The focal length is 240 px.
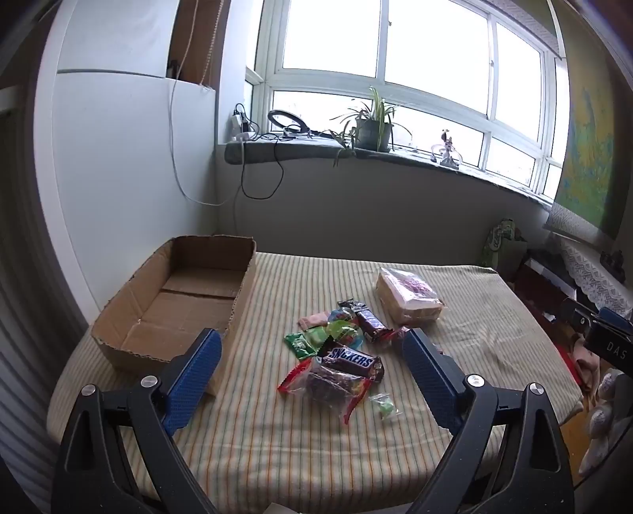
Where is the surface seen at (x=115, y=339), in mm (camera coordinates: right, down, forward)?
(-256, 100, 229)

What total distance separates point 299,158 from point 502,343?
29.30 inches

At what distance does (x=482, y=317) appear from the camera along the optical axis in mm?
357

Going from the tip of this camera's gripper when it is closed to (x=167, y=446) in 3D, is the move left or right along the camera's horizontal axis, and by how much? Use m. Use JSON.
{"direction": "left", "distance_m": 0.037}

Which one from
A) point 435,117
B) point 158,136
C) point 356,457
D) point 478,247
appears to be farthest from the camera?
point 435,117

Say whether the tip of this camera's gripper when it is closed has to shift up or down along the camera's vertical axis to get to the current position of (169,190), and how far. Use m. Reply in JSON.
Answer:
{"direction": "up", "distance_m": 0.214}

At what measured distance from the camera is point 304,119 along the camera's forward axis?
52.19 inches

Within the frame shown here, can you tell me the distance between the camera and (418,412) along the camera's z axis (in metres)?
0.217

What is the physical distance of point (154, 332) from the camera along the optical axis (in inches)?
10.78

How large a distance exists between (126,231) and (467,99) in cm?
200.6

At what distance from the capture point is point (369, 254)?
0.907 m

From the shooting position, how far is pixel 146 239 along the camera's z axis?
1.440ft

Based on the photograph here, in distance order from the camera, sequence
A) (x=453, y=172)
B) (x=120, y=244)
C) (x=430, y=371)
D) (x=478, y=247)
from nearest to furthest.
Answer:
1. (x=430, y=371)
2. (x=120, y=244)
3. (x=453, y=172)
4. (x=478, y=247)

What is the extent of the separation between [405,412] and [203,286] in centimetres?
34.7

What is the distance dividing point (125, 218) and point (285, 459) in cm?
46.1

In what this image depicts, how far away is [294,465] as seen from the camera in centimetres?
16.6

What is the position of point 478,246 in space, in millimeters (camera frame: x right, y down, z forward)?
(723, -73, 883)

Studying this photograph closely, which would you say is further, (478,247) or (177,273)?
(478,247)

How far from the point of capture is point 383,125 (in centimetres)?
69.8

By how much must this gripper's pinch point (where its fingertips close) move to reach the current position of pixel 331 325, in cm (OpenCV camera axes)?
(2.6, 4.8, 18.6)

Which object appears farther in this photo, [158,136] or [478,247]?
[478,247]

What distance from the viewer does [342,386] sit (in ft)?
0.727

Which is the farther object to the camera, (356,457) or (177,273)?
(177,273)

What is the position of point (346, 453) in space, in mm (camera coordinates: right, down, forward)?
(33, 182, 180)

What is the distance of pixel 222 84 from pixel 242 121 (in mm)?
186

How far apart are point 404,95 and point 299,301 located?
1.505 m

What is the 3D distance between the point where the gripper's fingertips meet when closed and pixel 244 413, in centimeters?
15.7
